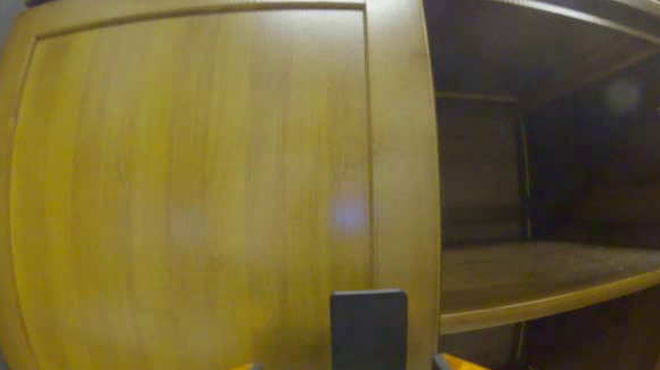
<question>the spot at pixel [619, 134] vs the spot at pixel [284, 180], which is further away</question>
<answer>the spot at pixel [619, 134]</answer>
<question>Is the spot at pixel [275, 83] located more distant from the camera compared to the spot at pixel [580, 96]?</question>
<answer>no</answer>
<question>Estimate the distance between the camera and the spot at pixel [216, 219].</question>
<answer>16.4 centimeters</answer>
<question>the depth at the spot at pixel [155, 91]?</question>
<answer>17.0 centimeters</answer>
